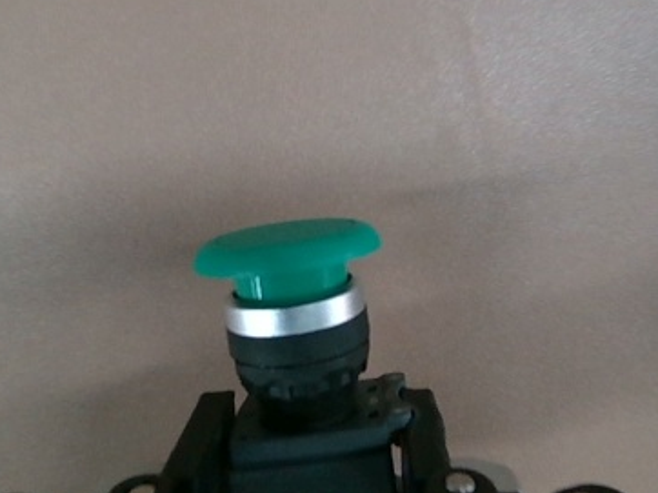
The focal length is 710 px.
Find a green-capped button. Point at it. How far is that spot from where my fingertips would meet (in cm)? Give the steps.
Where the fingertips would meet: pixel (316, 428), depth ~ 16.4 cm
Green-capped button: pixel (279, 264), depth ~ 13.7 cm
Ahead = object depth - fingertip depth = 13.7 - 16.4 = -2.7 cm
Right of the fingertips ~ -0.5 cm
Down from the fingertips ~ -4.2 cm
Distance = sqrt(ahead**2 + right**2 + down**2) = sqrt((-2.7)**2 + (-0.5)**2 + (-4.2)**2) = 5.0 cm
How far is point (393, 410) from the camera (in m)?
0.14
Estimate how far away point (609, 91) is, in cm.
20.5
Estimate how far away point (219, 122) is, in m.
0.21
